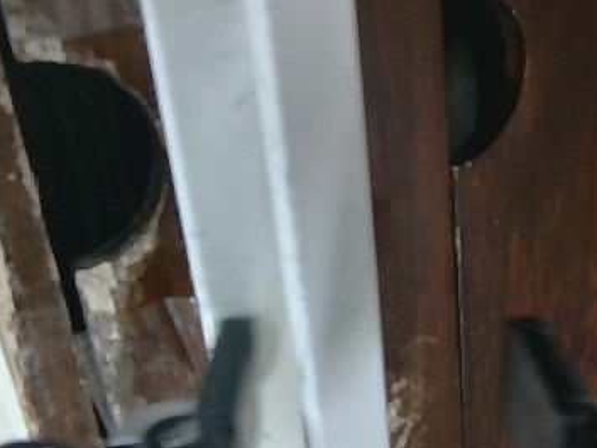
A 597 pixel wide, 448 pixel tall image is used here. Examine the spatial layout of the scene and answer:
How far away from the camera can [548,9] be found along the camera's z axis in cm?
16.0

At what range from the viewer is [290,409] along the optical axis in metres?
0.156

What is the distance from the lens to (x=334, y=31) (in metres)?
0.117

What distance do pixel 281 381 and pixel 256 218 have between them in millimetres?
34

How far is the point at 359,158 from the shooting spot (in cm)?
12.7

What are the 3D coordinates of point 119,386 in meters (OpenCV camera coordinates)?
(-0.034, 0.030, 0.154)

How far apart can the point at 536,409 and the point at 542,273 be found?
6.4 cm

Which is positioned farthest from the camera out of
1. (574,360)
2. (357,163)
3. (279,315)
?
(574,360)

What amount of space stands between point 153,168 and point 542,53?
0.085 m

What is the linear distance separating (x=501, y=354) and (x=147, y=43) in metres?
0.116

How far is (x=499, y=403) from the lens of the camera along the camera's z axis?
0.199m

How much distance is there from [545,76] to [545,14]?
0.045 feet

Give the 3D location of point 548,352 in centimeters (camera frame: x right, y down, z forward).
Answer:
(4.2, 2.2, 13.4)

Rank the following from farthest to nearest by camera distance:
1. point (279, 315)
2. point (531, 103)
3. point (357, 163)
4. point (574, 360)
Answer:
point (574, 360)
point (531, 103)
point (279, 315)
point (357, 163)

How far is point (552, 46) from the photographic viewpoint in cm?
16.4

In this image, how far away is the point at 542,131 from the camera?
0.172 metres

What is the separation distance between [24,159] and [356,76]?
5.6cm

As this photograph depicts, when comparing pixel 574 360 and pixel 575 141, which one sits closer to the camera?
pixel 575 141

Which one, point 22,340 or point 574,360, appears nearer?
point 22,340

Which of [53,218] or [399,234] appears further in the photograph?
[399,234]

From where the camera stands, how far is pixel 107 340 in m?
0.149

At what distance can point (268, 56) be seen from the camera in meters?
0.115

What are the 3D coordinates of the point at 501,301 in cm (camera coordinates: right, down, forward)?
(4.8, 1.8, 18.6)
